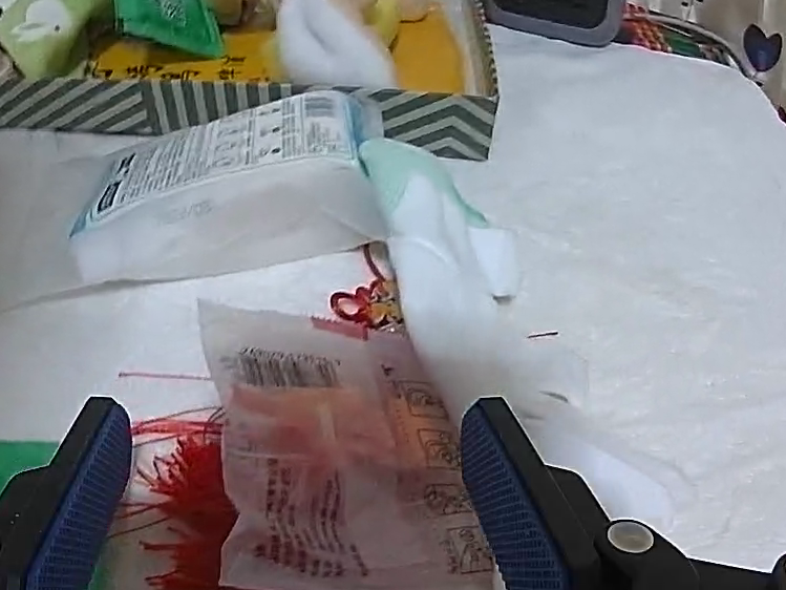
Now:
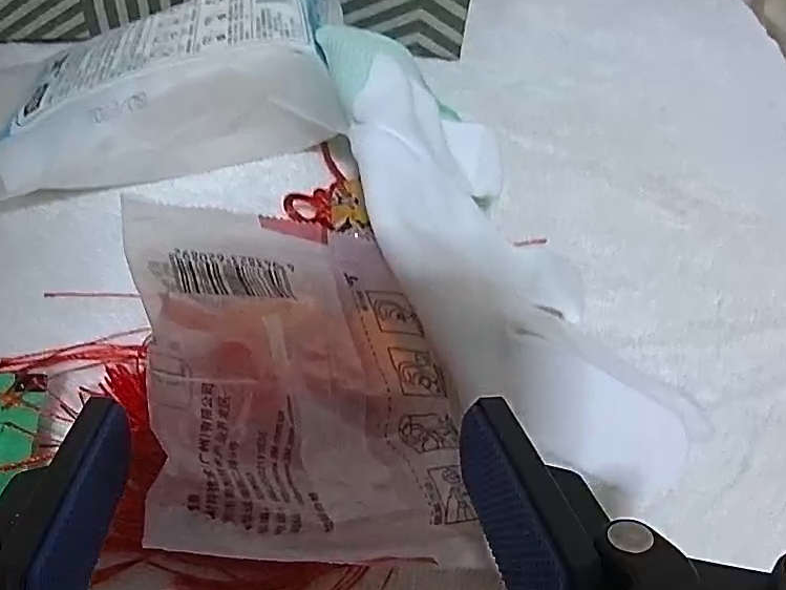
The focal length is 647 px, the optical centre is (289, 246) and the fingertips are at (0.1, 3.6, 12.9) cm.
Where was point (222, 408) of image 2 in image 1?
[284, 478]
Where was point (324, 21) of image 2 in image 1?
[367, 134]
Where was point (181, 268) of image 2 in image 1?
[248, 363]
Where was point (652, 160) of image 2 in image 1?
[658, 251]
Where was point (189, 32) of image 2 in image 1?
[247, 143]
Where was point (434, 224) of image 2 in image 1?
[459, 322]
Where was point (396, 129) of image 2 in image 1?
[428, 241]
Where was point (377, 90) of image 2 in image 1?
[412, 205]
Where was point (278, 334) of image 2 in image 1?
[328, 418]
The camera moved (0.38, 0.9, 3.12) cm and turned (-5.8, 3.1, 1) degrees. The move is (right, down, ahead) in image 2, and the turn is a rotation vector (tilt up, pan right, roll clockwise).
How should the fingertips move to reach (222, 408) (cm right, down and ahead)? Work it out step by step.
In image 1: (284, 478)
Lens distortion: small
Corrected for the turn = (284, 478) rotated by (5.8, -3.1, -1) degrees = (253, 407)
Parallax in x = 253 − 222 = 31 px
Pixels from centre = 253 − 289 = -36 px
Depth = (focal length × move right − pixels from centre × move ahead) / parallax = (647 × 0.38 − (-36) × 3.12) / 31 = (245.86 − (-112.32)) / 31 = 358.18 / 31 = 11.6 cm
Right of the camera = (x − centre x) × depth / focal length = (222 − 289) × 11.6 / 647 = -1.2 cm
Down from the camera = (y − centre y) × depth / focal length = (408 − 246) × 11.6 / 647 = 2.9 cm
Offset = (right, down, depth) − fingertips = (-1.2, 2.9, 11.6) − (0.1, 3.6, 12.9) = (-1.3, -0.7, -1.3) cm
If I closed now, would that point be between the fingertips? maybe
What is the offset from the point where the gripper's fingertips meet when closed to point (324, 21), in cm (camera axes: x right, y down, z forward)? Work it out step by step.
In image 1: (367, 134)
Lens distortion: too large to triangulate
Depth by eye ≈ 22.4 cm
Right of the camera ≈ 1.3 cm
Down from the camera ≈ -8.1 cm
Offset = (right, down, depth) − fingertips = (1.3, -8.1, 22.4) − (0.1, 3.6, 12.9) = (1.2, -11.7, 9.5) cm
If I closed now, would that point be between the fingertips? no
